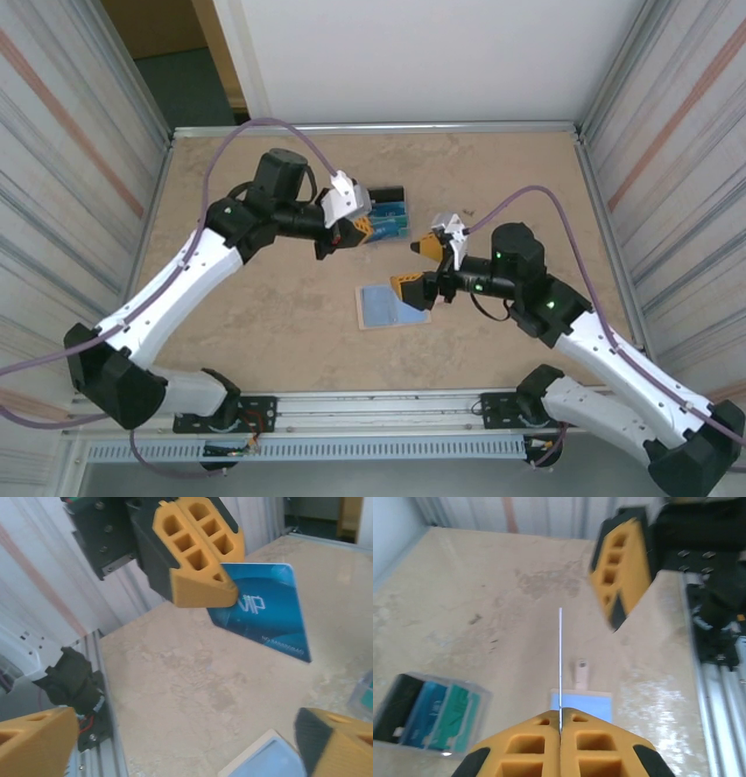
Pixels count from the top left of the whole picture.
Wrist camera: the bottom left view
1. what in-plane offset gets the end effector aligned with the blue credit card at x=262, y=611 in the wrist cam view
3.9 centimeters to the right and 3.0 centimeters up
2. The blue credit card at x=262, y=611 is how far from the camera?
~12.1 centimeters
